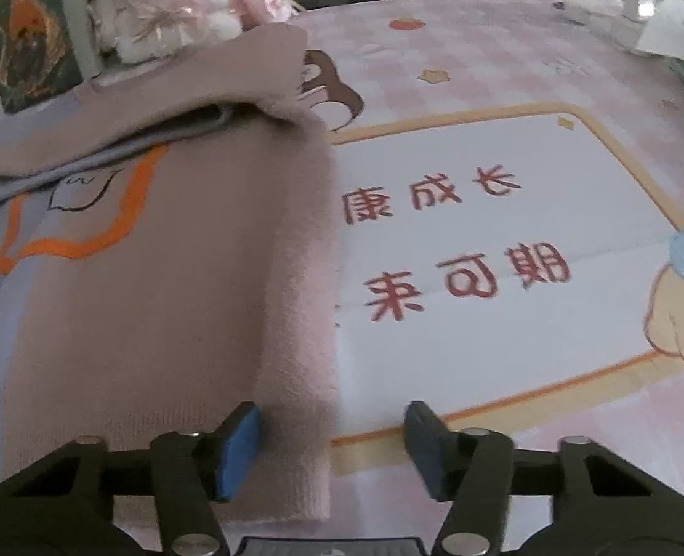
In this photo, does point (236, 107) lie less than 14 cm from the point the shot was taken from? nope
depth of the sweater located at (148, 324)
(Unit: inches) Its depth is about 7.9 in.
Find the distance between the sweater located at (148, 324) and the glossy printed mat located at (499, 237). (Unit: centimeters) My estimate is 17.3 cm.
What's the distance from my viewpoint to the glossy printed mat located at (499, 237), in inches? 8.5 in or so.
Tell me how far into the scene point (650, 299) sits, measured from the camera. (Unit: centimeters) I'd say 18.2 cm.
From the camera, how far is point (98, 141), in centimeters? Depth: 30.7 cm.
